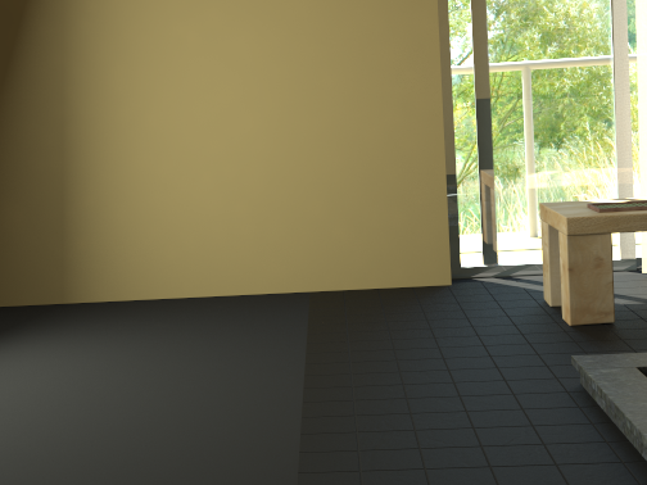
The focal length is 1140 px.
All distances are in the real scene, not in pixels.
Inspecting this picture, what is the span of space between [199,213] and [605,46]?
1.98m

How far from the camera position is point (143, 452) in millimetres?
3021

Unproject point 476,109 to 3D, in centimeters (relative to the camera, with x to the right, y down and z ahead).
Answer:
(70, -61, 527)

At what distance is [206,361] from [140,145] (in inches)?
58.2

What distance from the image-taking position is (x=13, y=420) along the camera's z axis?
3370mm

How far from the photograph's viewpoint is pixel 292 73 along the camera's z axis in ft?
16.7

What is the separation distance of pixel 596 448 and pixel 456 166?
2.55 m

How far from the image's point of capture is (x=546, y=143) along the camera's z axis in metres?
5.29

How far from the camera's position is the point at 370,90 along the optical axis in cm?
509

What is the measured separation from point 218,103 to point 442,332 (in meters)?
1.56

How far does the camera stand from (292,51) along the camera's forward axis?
5068mm

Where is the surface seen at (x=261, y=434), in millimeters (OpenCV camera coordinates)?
(-172, 523, 3136)

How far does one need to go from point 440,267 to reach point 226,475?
254 centimetres

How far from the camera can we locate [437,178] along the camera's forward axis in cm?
515

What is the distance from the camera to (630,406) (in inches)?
117

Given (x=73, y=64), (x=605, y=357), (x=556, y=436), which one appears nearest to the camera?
(x=556, y=436)

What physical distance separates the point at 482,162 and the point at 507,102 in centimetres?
30

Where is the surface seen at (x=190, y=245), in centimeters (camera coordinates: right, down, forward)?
(-61, 1, 519)

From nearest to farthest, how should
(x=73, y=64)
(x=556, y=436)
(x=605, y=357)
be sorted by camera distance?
(x=556, y=436) → (x=605, y=357) → (x=73, y=64)

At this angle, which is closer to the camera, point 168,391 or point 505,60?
point 168,391

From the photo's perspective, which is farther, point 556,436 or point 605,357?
point 605,357

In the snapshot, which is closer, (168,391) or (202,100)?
(168,391)

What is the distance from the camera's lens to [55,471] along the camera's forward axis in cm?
289
